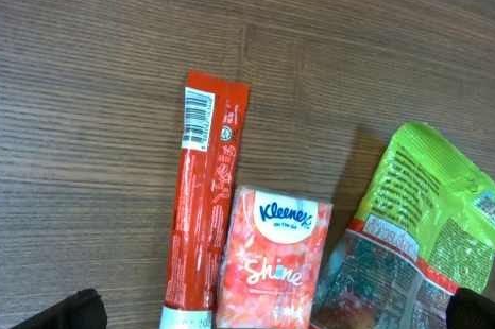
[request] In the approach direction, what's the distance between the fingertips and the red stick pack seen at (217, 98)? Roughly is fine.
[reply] 12cm
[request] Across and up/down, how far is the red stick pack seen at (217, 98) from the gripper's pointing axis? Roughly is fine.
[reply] 3cm left, 3cm up
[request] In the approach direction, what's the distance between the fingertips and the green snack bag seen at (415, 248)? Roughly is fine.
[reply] 11cm
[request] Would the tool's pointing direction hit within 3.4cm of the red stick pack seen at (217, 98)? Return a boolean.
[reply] false
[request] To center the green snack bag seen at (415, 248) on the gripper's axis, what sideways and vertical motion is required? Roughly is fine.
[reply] 9cm right, 6cm down
